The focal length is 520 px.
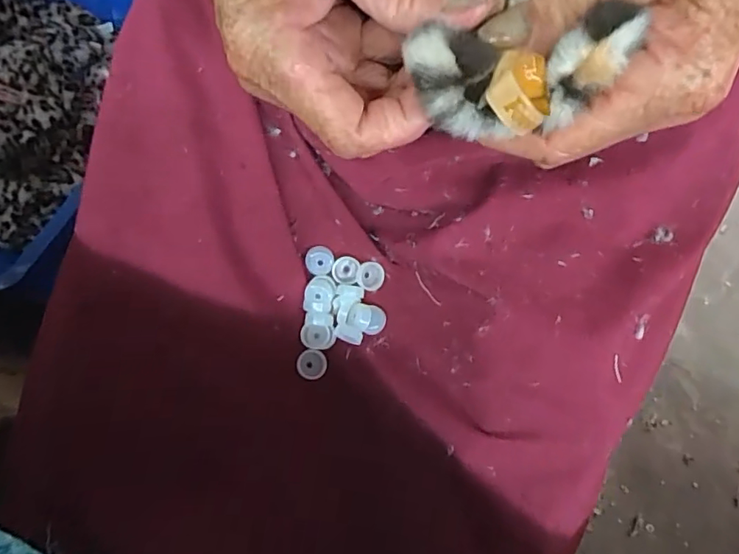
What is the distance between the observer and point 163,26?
270mm

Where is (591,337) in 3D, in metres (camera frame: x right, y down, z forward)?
(0.098, 0.027, 0.231)

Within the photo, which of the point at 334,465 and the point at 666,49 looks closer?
the point at 666,49

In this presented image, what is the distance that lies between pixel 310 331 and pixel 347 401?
4.5cm

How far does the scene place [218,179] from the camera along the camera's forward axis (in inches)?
10.69

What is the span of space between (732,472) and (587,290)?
82.6 centimetres

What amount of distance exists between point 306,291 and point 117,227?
10.5cm

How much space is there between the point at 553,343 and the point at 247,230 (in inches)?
6.55

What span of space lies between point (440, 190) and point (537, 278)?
0.07 metres

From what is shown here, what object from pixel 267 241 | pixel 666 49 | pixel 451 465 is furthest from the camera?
pixel 267 241

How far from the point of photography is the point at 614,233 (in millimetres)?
249

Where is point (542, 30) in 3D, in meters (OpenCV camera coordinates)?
(0.056, -0.081, 0.171)

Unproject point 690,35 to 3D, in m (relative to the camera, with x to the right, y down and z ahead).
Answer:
(0.090, -0.068, 0.147)

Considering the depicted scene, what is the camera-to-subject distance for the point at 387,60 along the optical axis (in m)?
0.21

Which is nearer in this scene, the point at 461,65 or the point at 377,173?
the point at 461,65

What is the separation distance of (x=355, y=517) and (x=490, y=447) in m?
0.08

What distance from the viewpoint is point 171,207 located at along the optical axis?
0.865 feet

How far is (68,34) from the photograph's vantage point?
880mm

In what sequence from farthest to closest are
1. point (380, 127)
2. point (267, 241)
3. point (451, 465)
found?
1. point (267, 241)
2. point (451, 465)
3. point (380, 127)

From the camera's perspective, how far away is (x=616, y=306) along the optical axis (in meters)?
0.24

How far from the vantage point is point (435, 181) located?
0.872 ft

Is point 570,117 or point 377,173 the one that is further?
point 377,173

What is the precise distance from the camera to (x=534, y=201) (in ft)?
0.82
